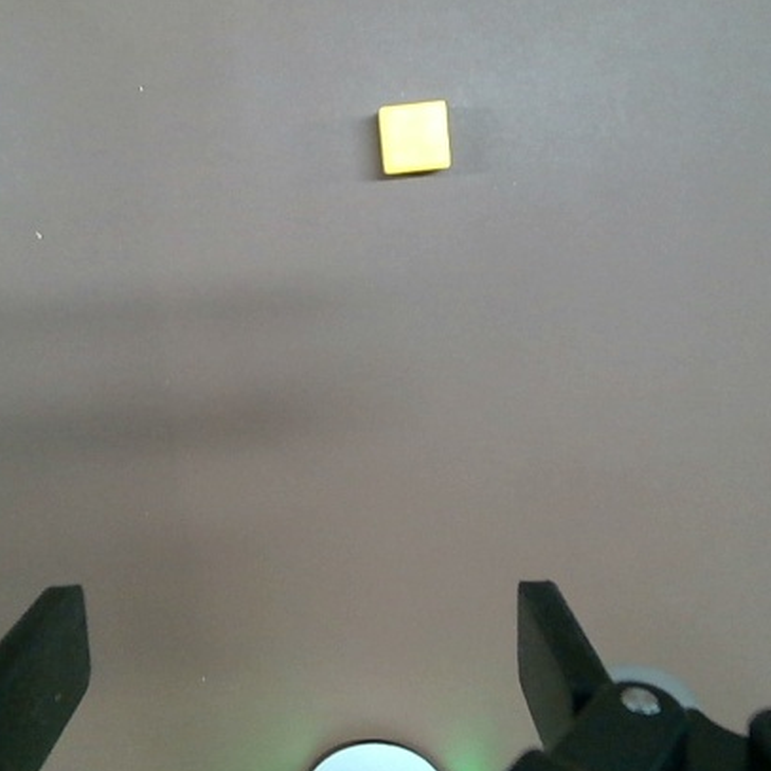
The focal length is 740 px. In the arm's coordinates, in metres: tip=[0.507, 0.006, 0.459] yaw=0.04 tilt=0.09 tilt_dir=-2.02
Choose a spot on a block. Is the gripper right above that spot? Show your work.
Block: at (415, 146)
Spot straight below the gripper: (357, 290)
Offset right in the image ≈ 0.047 m
Offset up in the image ≈ 0.116 m
Image right, in the arm's axes = (cos(yaw), sin(yaw)) = (cos(0.04), sin(0.04)) = (0.999, 0.040)
Image up, in the arm's axes = (-sin(yaw), cos(yaw)) = (-0.040, 0.999)
Move = offset right × image right + offset up × image up = 0.047 × (0.999, 0.040) + 0.116 × (-0.040, 0.999) = (0.042, 0.118) m
New position = tip + move = (0.507, 0.006) + (0.042, 0.118) = (0.549, 0.124) m
Length of the move = √(0.042² + 0.118²) = 0.125 m
Lined up (within 0.02 m)? 0.125 ≥ 0.02, so no
